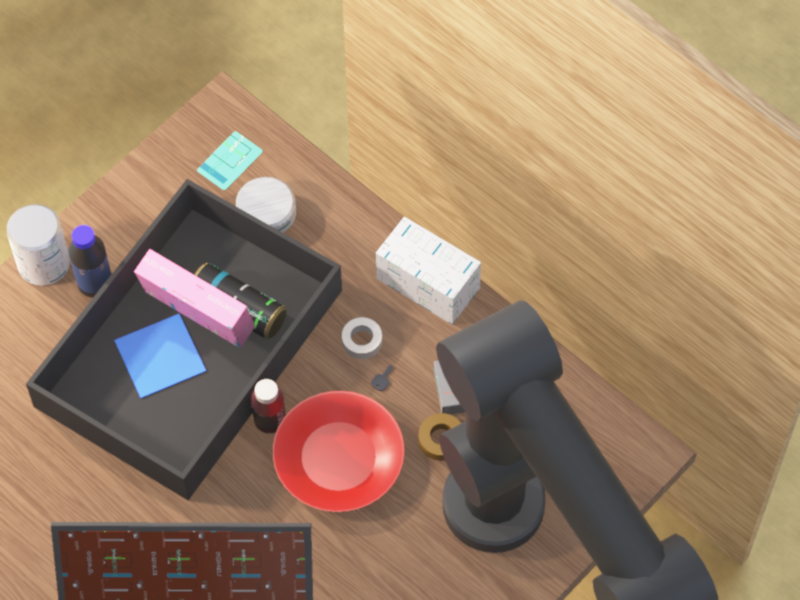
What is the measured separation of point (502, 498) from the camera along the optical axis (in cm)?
303.1

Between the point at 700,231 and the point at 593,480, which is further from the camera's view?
the point at 700,231

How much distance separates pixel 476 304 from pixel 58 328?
588 millimetres

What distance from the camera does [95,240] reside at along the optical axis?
10.534ft

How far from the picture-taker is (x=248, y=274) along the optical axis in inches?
130.60

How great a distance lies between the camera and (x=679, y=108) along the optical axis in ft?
10.29

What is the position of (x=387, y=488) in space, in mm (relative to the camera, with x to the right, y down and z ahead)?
(-17, 253, 3143)

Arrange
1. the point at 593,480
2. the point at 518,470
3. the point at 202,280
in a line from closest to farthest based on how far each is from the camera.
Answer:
the point at 593,480
the point at 518,470
the point at 202,280

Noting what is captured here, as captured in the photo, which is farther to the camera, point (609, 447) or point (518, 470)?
point (609, 447)

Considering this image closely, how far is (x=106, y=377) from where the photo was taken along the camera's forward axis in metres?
3.24

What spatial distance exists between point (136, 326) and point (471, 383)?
2.370ft

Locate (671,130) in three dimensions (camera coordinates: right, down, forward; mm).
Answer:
(371, -231, 3195)

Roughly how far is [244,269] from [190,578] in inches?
20.48

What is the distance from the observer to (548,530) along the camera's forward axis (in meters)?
3.14

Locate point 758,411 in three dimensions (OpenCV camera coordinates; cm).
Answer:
(55.3, 17.2, 360.9)

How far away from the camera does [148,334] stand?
3.27m

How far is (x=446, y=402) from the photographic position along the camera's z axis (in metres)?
3.19

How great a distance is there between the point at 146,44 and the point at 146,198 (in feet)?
4.19

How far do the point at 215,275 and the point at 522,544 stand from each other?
56.9 centimetres

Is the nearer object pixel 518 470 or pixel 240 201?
pixel 518 470

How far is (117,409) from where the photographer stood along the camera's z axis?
3.22 metres

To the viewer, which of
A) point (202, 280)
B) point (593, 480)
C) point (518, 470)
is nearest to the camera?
point (593, 480)

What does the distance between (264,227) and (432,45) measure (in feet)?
1.52
